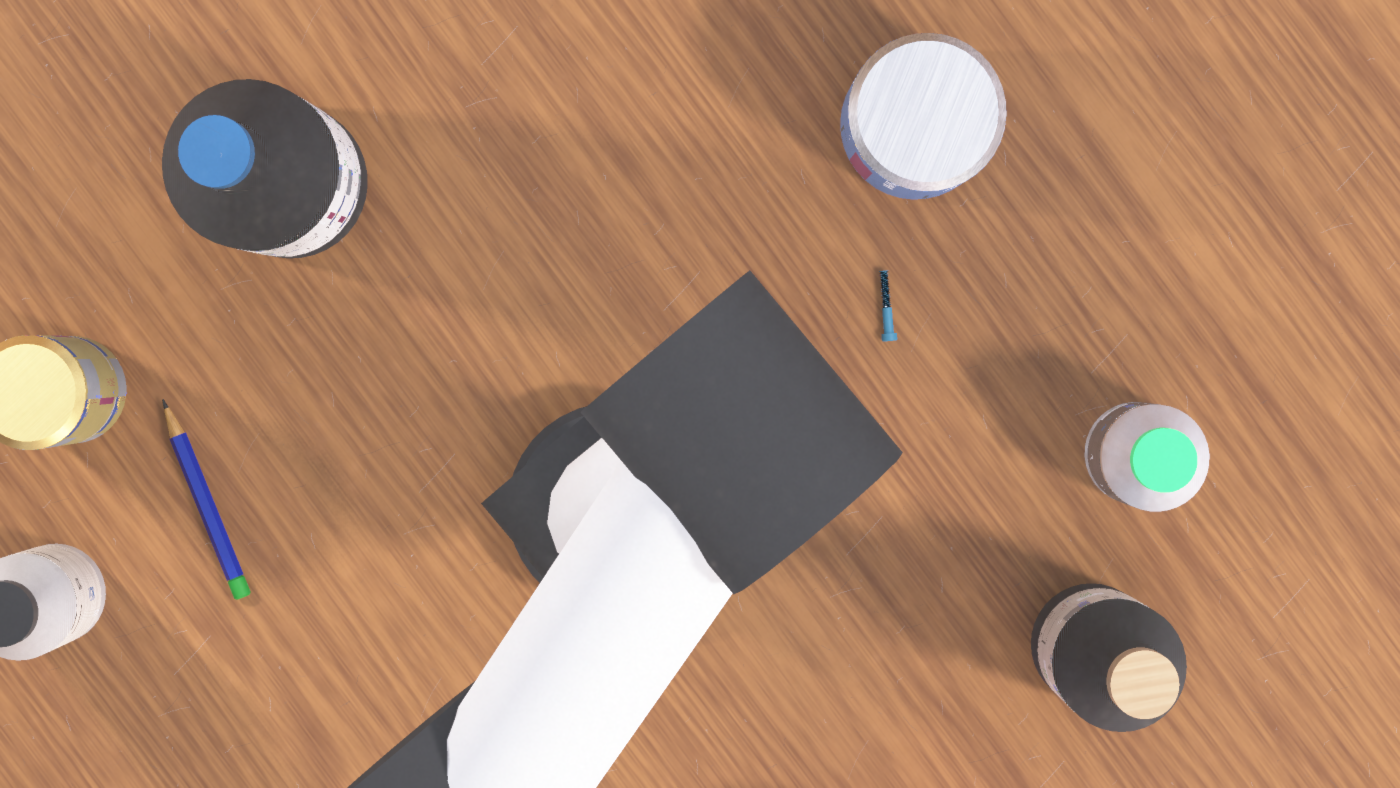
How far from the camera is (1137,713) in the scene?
1678mm

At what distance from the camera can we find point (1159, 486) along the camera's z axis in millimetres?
1786

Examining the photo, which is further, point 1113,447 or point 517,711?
point 1113,447

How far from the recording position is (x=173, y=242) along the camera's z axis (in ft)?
6.255

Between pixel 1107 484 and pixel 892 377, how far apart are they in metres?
0.133

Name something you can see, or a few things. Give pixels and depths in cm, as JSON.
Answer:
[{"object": "bolt", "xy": [887, 310], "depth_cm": 190.1}]

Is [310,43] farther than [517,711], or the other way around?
[310,43]

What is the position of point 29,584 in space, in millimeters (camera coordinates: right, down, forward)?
(-310, 88, 1781)

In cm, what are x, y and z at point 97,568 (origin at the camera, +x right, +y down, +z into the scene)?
(-29.8, 8.6, 190.5)

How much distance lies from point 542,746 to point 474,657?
500 mm

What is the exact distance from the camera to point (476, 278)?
190.7cm

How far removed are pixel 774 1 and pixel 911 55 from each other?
0.131 metres

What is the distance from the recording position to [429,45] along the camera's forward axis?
1905mm

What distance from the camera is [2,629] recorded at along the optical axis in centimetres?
175.9

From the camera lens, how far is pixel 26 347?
177.3cm

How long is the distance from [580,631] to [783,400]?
0.410 feet

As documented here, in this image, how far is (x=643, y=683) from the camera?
1.395m
